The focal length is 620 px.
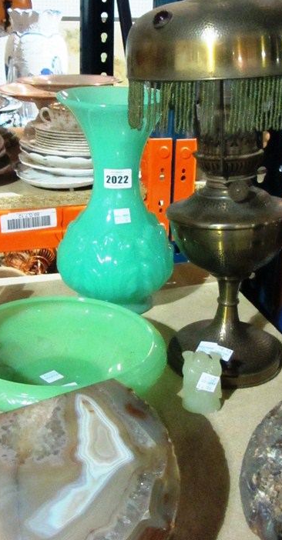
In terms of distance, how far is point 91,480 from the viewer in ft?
1.35

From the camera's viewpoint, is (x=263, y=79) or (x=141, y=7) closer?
(x=263, y=79)

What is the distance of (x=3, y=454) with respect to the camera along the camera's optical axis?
431 mm

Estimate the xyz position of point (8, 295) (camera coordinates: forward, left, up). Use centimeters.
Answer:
(78, 17, -3)

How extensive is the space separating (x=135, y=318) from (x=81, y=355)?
7cm

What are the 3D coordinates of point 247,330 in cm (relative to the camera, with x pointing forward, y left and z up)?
(67, -11, -6)

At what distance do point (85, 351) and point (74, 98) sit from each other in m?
0.29

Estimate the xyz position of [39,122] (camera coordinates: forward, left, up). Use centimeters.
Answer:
(143, 23, 34)

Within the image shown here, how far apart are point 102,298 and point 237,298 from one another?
0.16m

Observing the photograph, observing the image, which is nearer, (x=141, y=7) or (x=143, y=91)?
(x=143, y=91)

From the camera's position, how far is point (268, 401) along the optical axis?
23.4 inches

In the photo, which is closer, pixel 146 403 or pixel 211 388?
pixel 146 403

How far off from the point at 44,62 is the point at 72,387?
4.80 ft

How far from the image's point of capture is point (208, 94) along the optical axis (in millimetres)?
502

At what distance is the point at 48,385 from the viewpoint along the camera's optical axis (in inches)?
21.9

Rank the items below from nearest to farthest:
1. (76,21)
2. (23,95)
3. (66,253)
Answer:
(66,253) < (23,95) < (76,21)

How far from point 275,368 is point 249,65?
0.31 meters

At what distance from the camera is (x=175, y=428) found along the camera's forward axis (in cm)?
56

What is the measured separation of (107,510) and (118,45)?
229 centimetres

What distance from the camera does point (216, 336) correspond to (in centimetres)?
65

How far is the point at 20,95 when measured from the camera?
1.39 metres

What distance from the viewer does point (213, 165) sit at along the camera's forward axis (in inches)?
22.7

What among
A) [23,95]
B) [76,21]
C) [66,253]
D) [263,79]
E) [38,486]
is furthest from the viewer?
[76,21]
